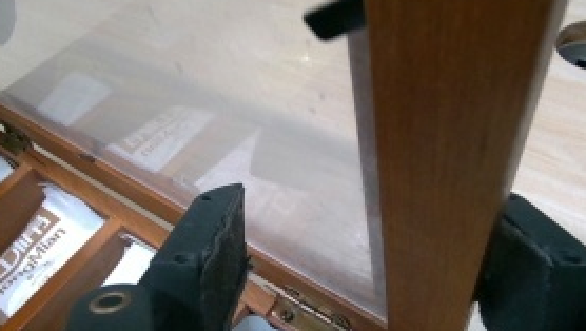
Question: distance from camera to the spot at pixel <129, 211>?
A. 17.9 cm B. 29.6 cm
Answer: A. 17.9 cm

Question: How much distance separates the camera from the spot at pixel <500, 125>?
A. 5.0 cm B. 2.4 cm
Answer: A. 5.0 cm

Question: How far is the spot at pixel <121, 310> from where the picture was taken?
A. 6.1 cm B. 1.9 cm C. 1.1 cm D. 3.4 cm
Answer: A. 6.1 cm

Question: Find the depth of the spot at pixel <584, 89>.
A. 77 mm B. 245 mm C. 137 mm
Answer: B. 245 mm

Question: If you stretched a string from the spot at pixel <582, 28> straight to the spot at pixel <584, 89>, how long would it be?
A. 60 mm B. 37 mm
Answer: A. 60 mm

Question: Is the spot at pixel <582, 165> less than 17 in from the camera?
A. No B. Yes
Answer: B. Yes

